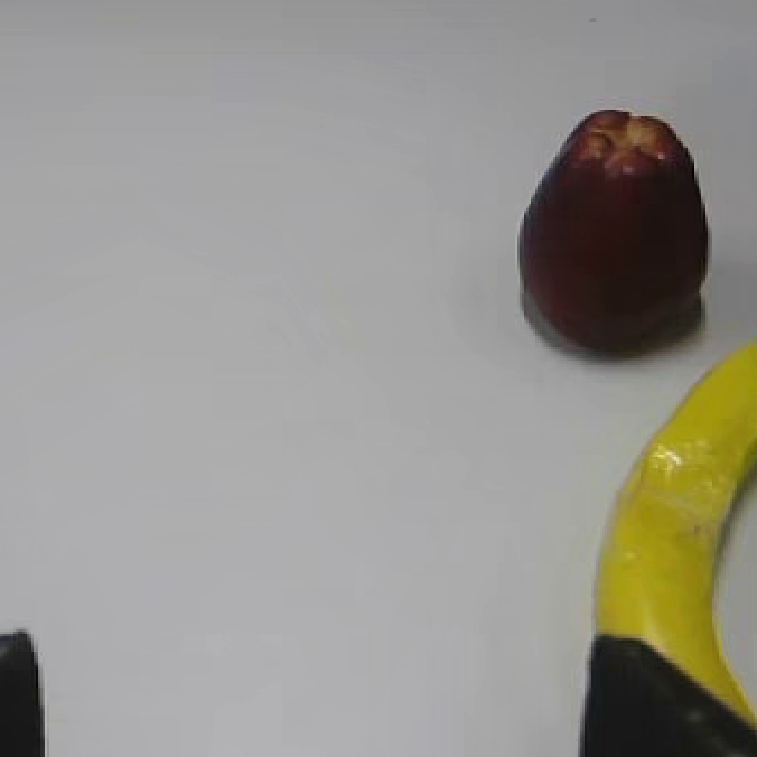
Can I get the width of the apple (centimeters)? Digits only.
6.8
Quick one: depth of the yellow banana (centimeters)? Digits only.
35.0
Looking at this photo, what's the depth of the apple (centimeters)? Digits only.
40.6
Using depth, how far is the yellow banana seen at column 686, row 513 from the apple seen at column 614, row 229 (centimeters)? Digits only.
11.5
